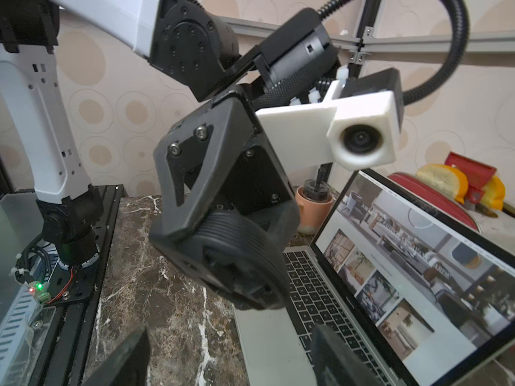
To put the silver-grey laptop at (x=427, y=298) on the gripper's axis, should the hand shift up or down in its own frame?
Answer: down
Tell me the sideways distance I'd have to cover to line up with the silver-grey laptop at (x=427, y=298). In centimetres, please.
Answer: right by 26 centimetres
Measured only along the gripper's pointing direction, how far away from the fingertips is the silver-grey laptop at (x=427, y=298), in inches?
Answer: approximately 7 inches
